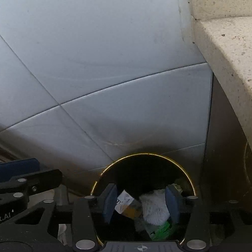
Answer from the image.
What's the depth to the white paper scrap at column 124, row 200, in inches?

17.2in

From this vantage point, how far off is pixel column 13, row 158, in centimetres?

34.3cm

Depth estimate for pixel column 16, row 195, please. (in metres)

0.103m

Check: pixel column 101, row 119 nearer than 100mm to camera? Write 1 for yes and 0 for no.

0

